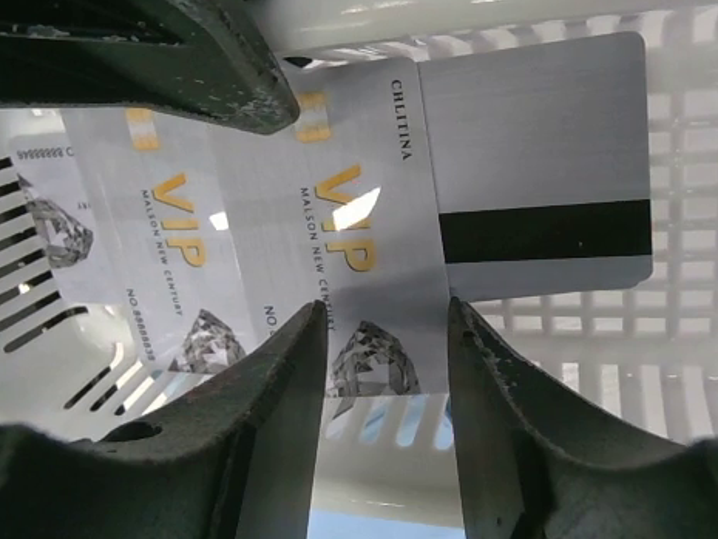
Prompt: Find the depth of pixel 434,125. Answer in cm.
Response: 12.9 centimetres

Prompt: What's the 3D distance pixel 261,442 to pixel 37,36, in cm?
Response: 6.2 centimetres

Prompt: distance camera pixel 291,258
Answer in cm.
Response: 15.6 centimetres

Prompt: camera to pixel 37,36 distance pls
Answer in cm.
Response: 8.3 centimetres

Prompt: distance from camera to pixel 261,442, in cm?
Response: 7.7 centimetres

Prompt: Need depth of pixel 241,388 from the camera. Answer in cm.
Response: 9.4 centimetres

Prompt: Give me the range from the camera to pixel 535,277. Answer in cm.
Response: 13.5 centimetres

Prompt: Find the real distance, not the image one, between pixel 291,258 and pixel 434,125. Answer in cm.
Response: 5.2 centimetres

